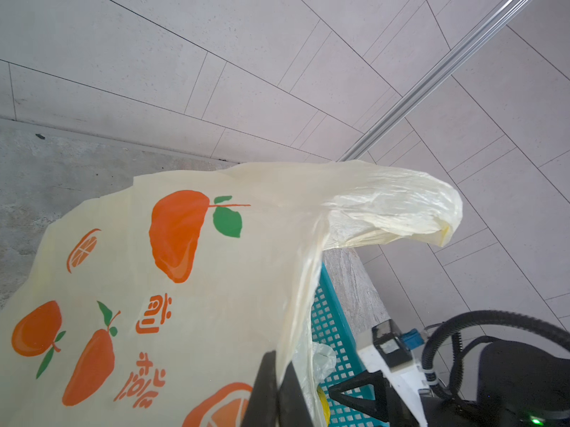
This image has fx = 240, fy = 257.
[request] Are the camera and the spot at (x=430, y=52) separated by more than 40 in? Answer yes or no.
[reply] No
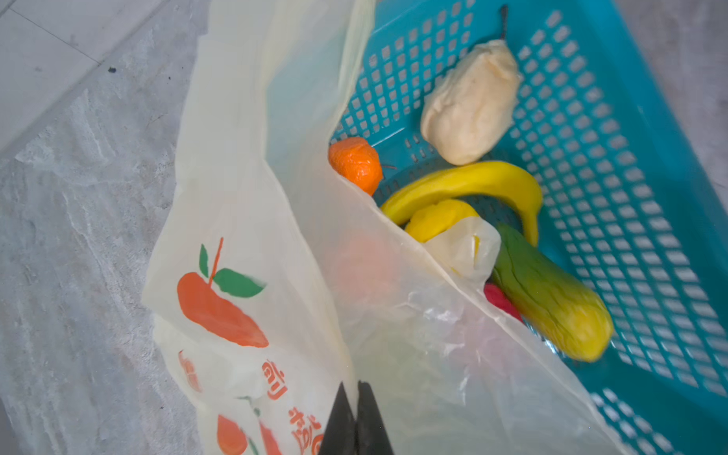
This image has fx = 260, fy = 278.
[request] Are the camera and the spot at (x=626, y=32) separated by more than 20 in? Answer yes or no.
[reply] No
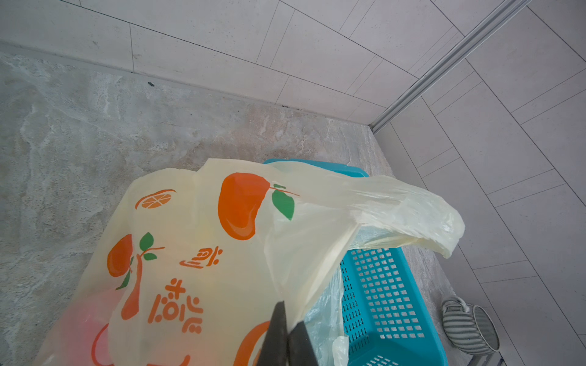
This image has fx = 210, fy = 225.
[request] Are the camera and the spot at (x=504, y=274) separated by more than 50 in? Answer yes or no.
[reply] No
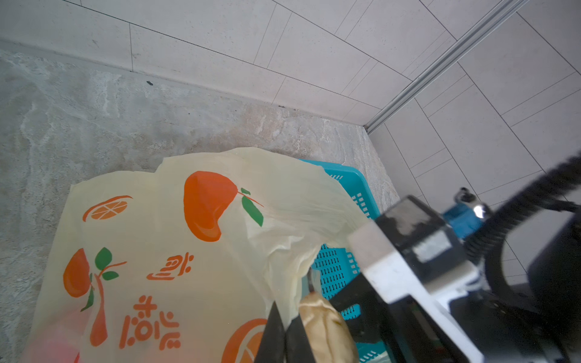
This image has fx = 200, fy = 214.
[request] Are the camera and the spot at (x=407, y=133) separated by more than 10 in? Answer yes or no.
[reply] Yes
